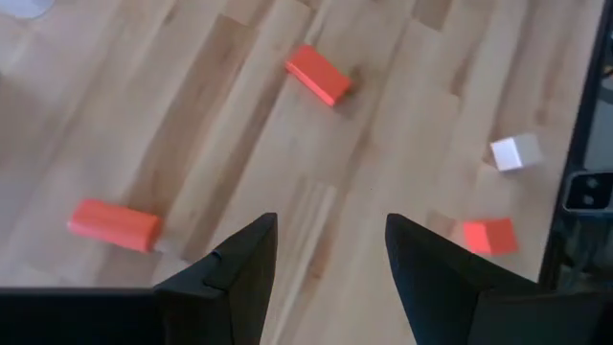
If pixel rows were numbered from the bottom of the photo upward, which of the tan cube @ (x=516, y=151) or the red cube @ (x=488, y=235) would sit on a higher-numbered row?

the tan cube

Zoomed in at the top of this image and scrolling down, which of the red cube @ (x=488, y=235) or the tan cube @ (x=516, y=151) comes into view first?

the tan cube

